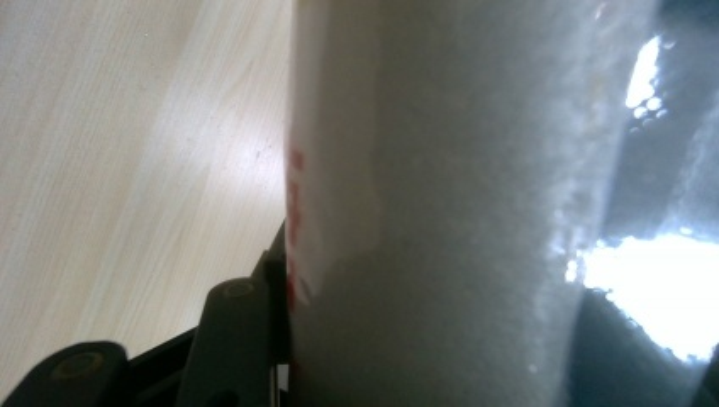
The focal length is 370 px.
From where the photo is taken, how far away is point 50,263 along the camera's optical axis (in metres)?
0.178

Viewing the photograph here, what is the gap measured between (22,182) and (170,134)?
8.4 centimetres

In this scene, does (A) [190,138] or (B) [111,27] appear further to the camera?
(A) [190,138]

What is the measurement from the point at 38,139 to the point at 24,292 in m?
0.074

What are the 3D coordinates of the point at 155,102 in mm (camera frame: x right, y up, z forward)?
(-115, 57, 207)

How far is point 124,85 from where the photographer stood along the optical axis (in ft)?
0.604

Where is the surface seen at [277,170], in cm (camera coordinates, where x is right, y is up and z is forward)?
(-8.8, 3.5, 39.9)

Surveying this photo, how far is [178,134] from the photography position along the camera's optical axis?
0.233 metres

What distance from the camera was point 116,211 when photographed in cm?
20.6

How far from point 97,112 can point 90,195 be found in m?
0.043

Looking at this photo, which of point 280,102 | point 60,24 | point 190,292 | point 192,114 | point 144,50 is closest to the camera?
point 60,24

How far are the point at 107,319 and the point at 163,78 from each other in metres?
0.153

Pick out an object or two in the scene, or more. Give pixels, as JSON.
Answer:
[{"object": "bag", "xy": [458, 170]}]

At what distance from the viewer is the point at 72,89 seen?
15.9 cm

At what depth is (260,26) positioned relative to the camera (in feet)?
0.914

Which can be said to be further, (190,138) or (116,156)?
(190,138)

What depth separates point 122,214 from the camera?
21.1cm

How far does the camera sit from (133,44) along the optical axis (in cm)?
18.0
